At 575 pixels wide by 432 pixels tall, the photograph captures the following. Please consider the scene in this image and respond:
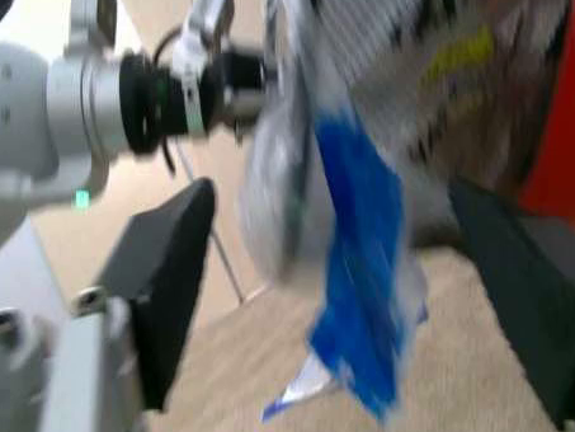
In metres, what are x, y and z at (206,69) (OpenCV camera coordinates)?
(-0.064, -0.086, 0.321)

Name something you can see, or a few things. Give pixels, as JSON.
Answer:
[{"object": "bag", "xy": [350, 145]}]

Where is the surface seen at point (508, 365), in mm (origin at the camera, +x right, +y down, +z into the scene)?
(328, 166, 609)

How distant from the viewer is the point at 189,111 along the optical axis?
33.0 centimetres

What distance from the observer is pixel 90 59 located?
340 mm

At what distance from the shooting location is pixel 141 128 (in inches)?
13.37

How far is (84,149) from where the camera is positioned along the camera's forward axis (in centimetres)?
34.4

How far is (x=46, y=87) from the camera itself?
33.8cm

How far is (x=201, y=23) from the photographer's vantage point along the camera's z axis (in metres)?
0.330

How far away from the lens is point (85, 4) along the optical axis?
0.336 meters

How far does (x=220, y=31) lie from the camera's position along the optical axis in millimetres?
335
